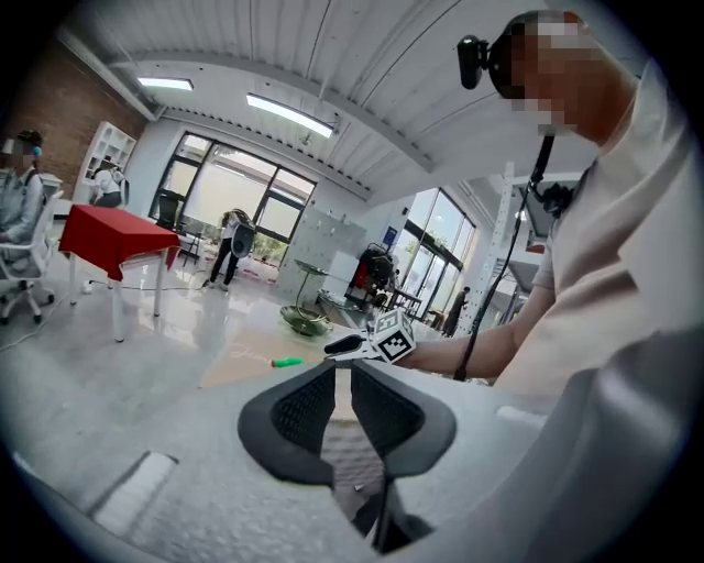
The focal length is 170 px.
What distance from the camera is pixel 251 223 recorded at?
2.146 m

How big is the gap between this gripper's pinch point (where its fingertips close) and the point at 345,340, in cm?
29.9

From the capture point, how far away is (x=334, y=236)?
323.0 centimetres

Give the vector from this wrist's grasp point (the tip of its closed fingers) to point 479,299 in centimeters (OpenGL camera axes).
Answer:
(57.0, -3.7, -51.4)

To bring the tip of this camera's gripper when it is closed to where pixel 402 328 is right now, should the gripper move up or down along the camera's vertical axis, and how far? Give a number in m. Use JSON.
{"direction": "down", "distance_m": 0.038}

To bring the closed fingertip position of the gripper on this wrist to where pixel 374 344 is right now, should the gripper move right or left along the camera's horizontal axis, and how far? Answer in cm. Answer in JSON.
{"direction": "right", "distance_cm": 4.2}

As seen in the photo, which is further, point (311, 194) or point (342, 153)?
point (311, 194)

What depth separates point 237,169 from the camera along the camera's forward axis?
287.6cm

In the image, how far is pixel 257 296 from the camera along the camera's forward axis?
8.480ft

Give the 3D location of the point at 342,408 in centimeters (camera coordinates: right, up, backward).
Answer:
(-1.5, -33.0, -36.2)

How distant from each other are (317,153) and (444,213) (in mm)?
4003

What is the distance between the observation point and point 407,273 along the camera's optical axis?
4529mm

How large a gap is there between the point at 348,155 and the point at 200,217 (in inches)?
132.12

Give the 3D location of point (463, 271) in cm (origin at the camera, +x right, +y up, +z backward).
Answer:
(395.5, 28.5, -505.1)

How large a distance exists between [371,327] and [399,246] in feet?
13.984

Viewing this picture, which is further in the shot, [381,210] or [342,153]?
[381,210]

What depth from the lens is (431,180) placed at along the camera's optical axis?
2.021 metres

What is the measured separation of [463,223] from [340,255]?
4593 mm

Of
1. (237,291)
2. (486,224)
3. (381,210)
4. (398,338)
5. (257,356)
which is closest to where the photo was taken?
(398,338)

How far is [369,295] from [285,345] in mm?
3319

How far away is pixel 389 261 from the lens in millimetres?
3502

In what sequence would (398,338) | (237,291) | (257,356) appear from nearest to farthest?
(398,338) < (257,356) < (237,291)

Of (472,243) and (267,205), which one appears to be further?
(472,243)

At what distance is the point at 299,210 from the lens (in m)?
3.511

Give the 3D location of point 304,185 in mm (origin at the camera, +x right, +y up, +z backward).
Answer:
(-1004, 2144, -3428)

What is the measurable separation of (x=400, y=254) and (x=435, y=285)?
5.550ft

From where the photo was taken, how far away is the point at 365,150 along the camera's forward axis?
2305 millimetres
